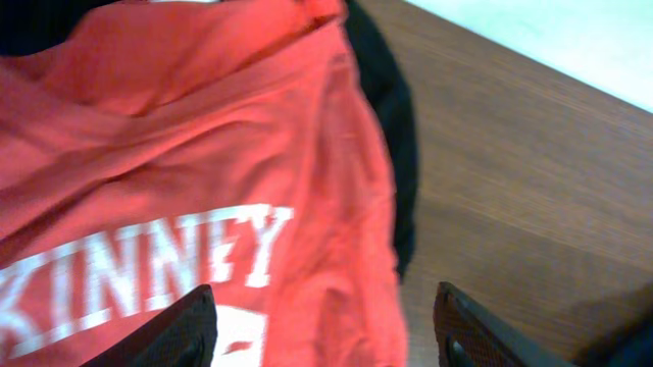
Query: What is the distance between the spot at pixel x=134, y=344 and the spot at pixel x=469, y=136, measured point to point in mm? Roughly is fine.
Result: 257
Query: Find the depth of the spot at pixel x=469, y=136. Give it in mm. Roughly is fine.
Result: 260
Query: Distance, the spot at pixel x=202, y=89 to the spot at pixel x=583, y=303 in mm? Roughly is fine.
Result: 325
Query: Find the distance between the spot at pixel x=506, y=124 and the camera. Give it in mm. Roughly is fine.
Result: 270
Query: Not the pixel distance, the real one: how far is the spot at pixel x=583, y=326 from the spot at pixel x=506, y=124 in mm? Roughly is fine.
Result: 173
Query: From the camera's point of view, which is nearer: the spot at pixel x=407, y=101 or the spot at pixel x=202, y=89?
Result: spot at pixel x=202, y=89
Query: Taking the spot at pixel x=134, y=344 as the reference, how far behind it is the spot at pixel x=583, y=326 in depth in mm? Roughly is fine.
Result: 200
